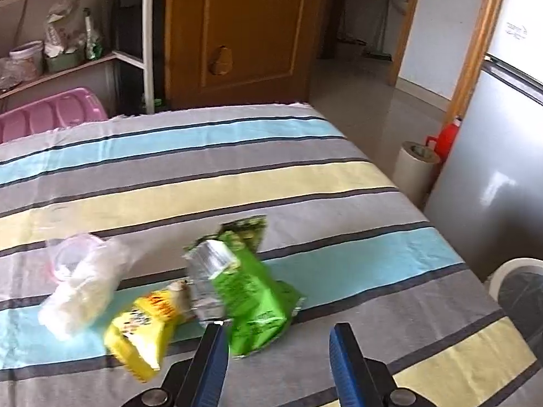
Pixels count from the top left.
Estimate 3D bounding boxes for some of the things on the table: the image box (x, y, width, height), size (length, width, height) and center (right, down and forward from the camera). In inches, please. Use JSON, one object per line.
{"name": "yellow snack wrapper", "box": [103, 281, 86, 101], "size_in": [1.9, 1.4, 0.9], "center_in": [-2.5, 2.6, 6.4]}
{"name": "clear plastic bag", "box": [38, 238, 95, 103], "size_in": [2.7, 1.1, 1.0], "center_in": [-4.1, 2.0, 6.8]}
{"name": "green snack bag", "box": [188, 231, 114, 125], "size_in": [1.9, 1.9, 1.8], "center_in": [-0.4, 1.9, 7.0]}

